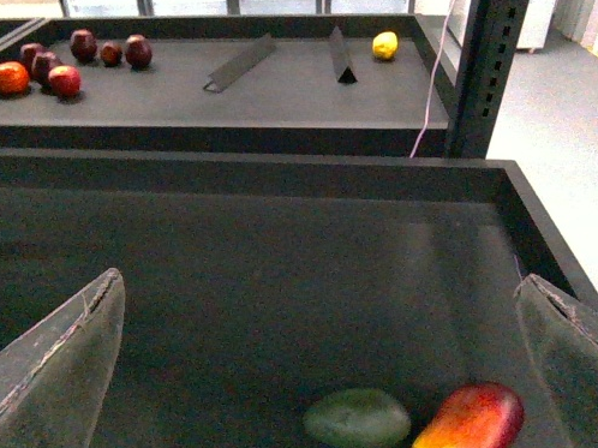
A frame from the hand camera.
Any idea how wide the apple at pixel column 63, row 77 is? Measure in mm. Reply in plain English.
The breadth of the apple at pixel column 63, row 77 is about 78 mm.
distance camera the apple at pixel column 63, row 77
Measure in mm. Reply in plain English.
The distance between the camera and the apple at pixel column 63, row 77 comes out to 1195 mm.
